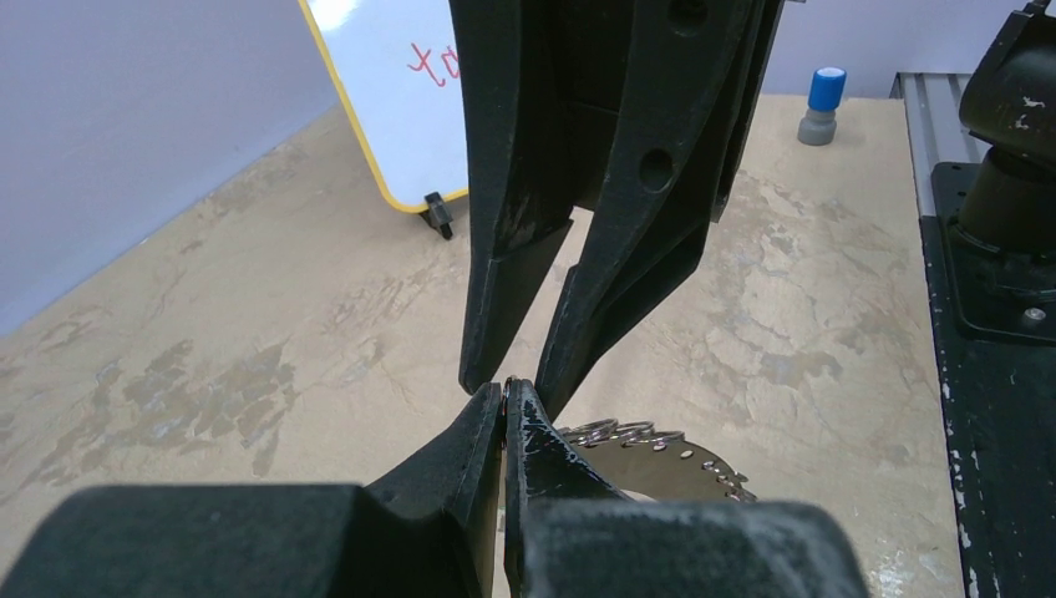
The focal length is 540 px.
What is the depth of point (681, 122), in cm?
11.0
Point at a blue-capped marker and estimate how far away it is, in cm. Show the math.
Location: (829, 77)
Opposite edges: (814, 144), (829, 67)
Apparent size = sqrt((829 - 814)^2 + (144 - 67)^2) = 78 px
True size: about 6.8 cm
Depth = focal length * true size / apparent size = 540 * 6.8 / 78 = 47.1 cm
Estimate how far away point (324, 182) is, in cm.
59.2
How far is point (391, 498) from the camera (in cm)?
6.9
